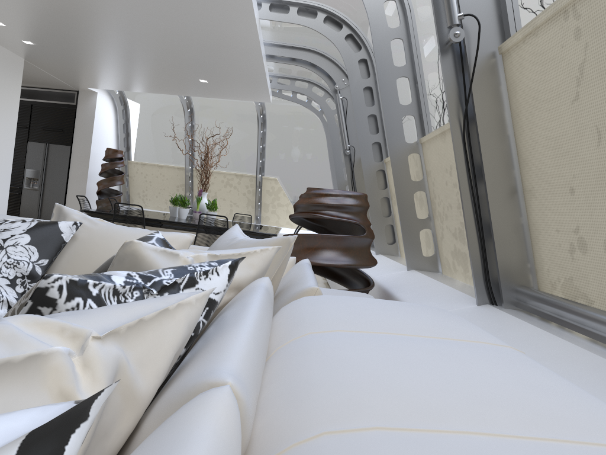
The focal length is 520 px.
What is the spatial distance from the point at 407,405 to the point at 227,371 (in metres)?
0.21

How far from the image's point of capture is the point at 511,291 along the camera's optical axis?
8.06ft

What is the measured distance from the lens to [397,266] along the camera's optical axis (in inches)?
173

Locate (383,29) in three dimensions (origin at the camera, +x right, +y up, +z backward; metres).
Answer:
(0.61, 1.51, -4.02)

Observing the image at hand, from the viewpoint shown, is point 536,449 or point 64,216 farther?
point 64,216

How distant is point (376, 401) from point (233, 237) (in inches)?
56.0

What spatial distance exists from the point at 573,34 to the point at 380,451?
1.81 metres

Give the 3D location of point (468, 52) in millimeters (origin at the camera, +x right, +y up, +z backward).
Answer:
(766, 807, -2421)

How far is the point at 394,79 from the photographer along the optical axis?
4.03 metres

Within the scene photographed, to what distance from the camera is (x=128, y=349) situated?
2.06ft

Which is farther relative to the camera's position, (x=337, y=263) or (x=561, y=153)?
(x=337, y=263)

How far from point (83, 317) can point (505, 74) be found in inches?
89.2

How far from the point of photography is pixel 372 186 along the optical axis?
5.59m

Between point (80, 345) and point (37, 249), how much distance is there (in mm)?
1536

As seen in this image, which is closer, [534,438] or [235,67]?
[534,438]

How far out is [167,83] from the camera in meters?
8.67

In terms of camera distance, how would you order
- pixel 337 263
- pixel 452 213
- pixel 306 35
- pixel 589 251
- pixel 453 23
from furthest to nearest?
pixel 306 35 → pixel 452 213 → pixel 337 263 → pixel 453 23 → pixel 589 251

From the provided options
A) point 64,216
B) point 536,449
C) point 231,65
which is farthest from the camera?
point 231,65

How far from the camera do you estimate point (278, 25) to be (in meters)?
6.28

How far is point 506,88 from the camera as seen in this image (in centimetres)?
243

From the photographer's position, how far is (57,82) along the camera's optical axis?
979 centimetres

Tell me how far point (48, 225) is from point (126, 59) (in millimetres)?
6142

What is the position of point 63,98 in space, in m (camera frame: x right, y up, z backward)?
(-5.25, 2.83, -11.47)
